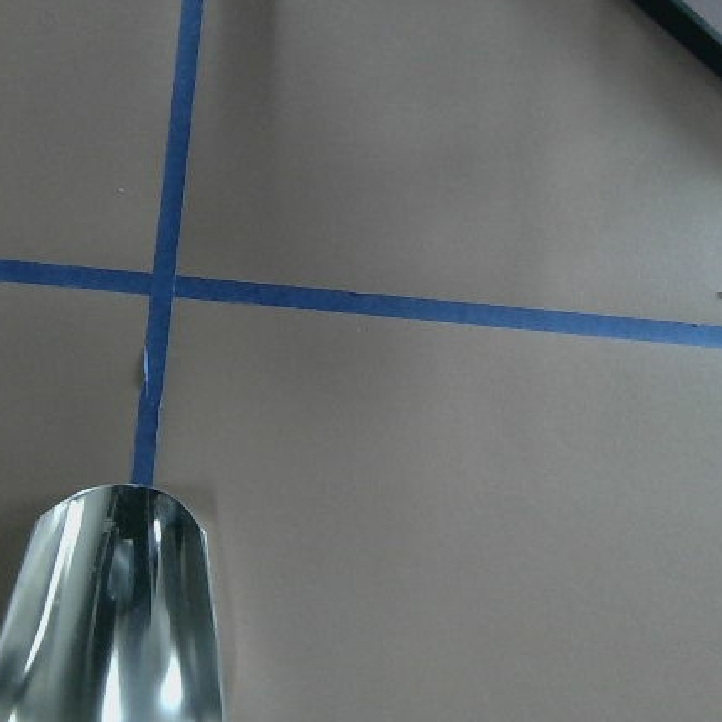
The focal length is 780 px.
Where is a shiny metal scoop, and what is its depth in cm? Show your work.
Position in the image: (109, 628)
Opposite edges: (10, 603), (210, 603)
Span in the image = 210 - 10 = 200 px
True span ≈ 8.1 cm
Distance = focal length × true span / span in the image = 780 × 8.1 / 200 = 31.6 cm
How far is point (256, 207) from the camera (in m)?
0.356
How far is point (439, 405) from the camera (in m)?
0.353
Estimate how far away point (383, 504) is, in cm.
34.8
